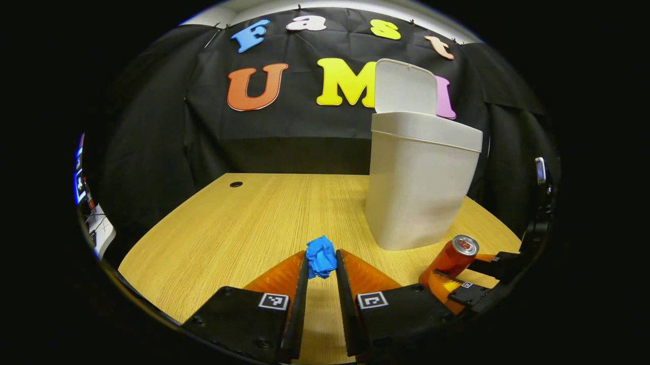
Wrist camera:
Which is nearer in depth, the surface at (302, 302) or the surface at (341, 70)? Answer in JSON. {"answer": "surface at (302, 302)"}
camera to the wooden bench located at (244, 228) distance pls
(Unit: cm) Answer in JSON. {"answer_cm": 31.2}
I want to know how far the surface at (295, 249) is from the camera. (Unit: cm) Answer in JSON. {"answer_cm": 27.1}
